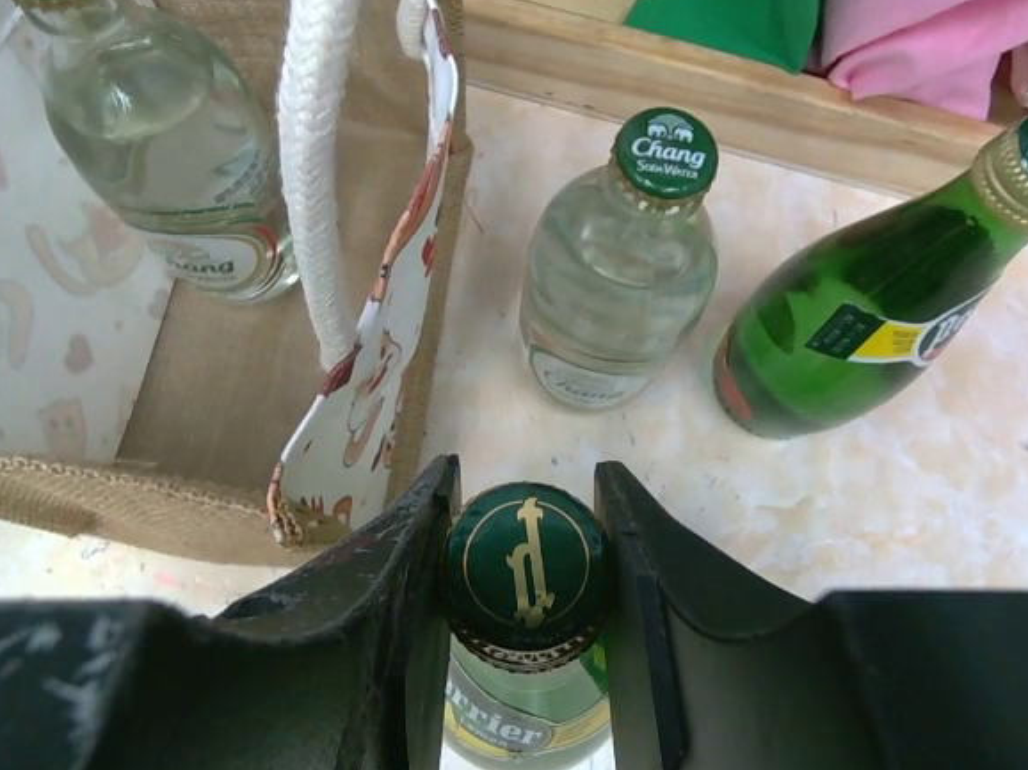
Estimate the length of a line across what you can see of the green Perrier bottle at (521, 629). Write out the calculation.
Real size ≈ 2.3 cm
Edge pixels: (452, 629), (600, 629)
Size in the image = 600 - 452 = 148 px
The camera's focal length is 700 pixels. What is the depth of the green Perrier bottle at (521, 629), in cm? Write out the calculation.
Depth = focal length × real size / size in the image = 700 × 2.3 / 148 = 10.9 cm
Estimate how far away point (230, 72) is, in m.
0.235
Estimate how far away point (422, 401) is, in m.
0.322
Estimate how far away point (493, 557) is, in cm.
10.5
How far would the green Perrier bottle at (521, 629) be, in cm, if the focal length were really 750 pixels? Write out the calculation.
Depth = focal length × real size / size in the image = 750 × 2.3 / 148 = 11.7 cm
